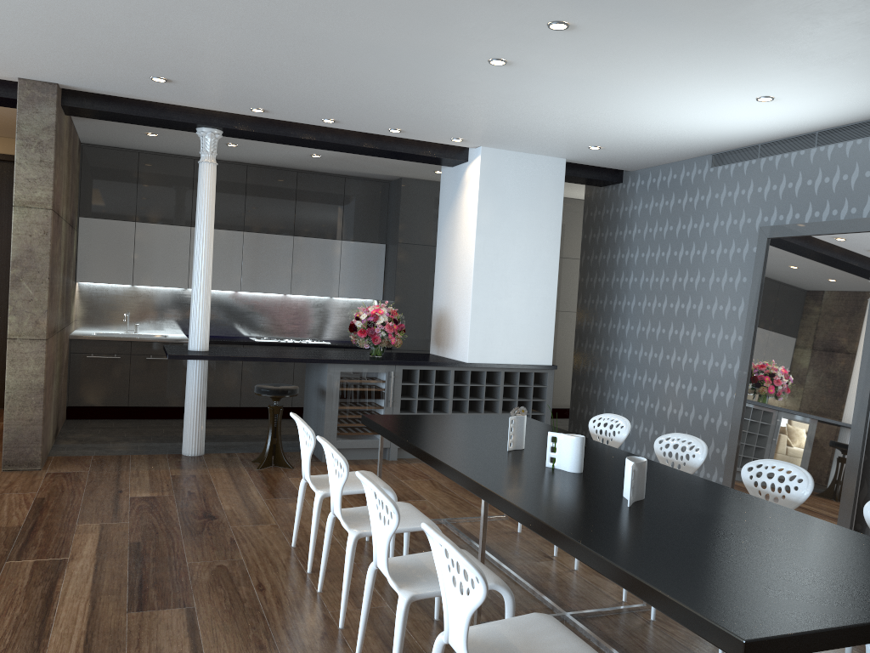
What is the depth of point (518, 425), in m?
4.115
